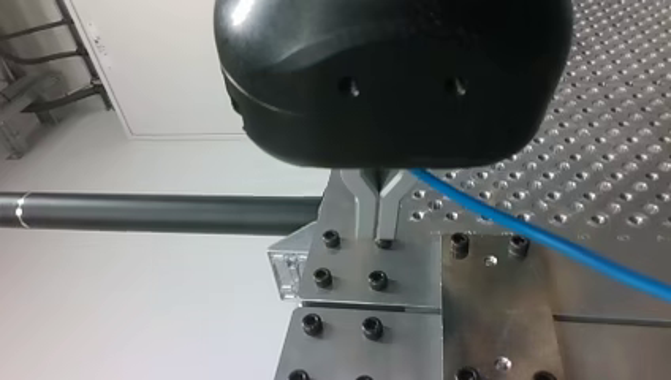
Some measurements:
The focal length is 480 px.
(1) What's the range from the camera to the bolted metal plate at (x=372, y=274) in metres? Just the number.
Solution: 0.254
(2) How far from the camera would you say the spot at pixel (x=386, y=255) is in metres? Just the number.
Solution: 0.270
(3) How far is the spot at pixel (x=301, y=181) from me, looking through this camera in metres? Just the number.
Solution: 1.457
(4) Pick the farther one: the spot at pixel (x=65, y=252) or the spot at pixel (x=72, y=148).
Solution: spot at pixel (x=72, y=148)
(5) Do you think the spot at pixel (x=79, y=21) or the spot at pixel (x=265, y=212) is closer to the camera?
Solution: spot at pixel (x=265, y=212)
(6) Report the depth value at the spot at pixel (x=619, y=339). In metres, please. Just the number.
Solution: 0.216
